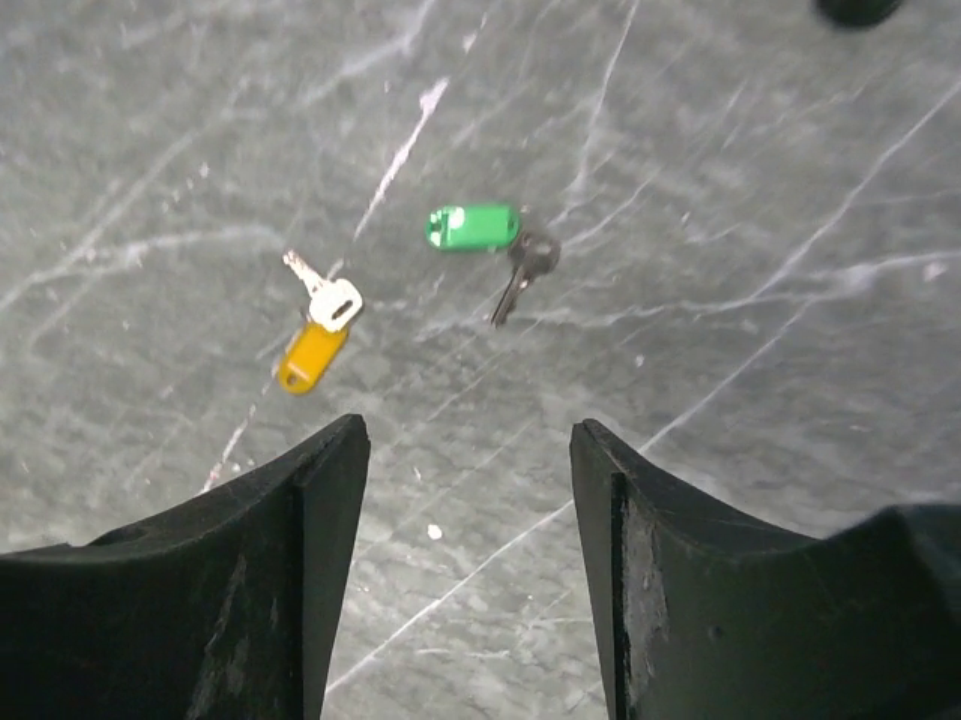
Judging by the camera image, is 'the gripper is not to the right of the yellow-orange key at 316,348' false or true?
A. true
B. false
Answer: B.
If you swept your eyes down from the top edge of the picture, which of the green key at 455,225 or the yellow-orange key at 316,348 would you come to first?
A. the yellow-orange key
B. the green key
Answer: B.
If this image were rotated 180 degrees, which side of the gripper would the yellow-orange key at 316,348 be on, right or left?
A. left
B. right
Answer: B.
